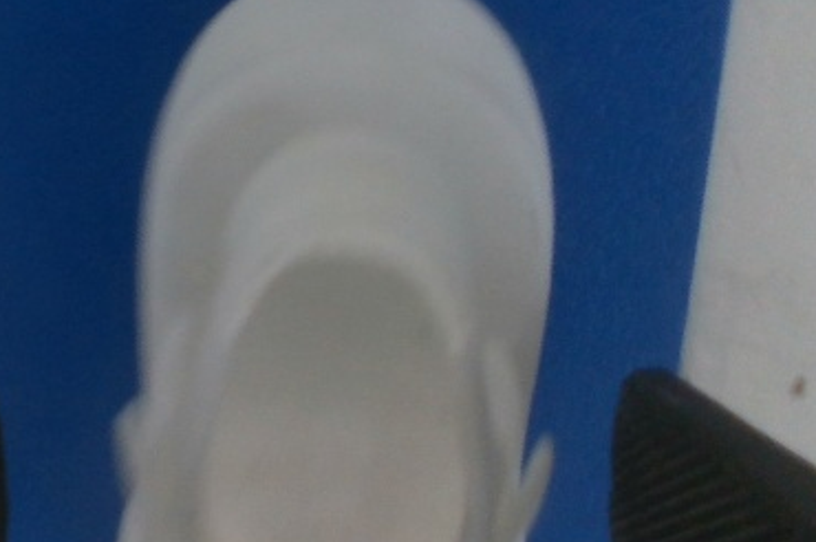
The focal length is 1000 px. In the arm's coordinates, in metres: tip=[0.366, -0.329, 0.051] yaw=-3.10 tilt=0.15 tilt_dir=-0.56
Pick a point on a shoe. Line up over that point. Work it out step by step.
Shoe: pixel (349, 201)
Where the gripper would land: (332, 338)
Offset right in the picture ≈ 0.003 m
Offset up in the picture ≈ 0.021 m
Picture right, in the arm's axes = (cos(yaw), sin(yaw)) = (cos(-3.10), sin(-3.10)) = (-0.999, -0.042)
Picture up, in the arm's axes = (-sin(yaw), cos(yaw)) = (0.042, -0.999)
Move = offset right · picture right + offset up · picture up = 0.003 · (-0.999, -0.042) + 0.021 · (0.042, -0.999) = (-0.002, -0.021) m
Target = tip + move = (0.366, -0.329) + (-0.002, -0.021) = (0.364, -0.350) m
Distance to move = √((-0.002)² + (-0.021)²) = 0.021 m
Already lined up (within 0.02 m)? 0.021 ≥ 0.02, so no
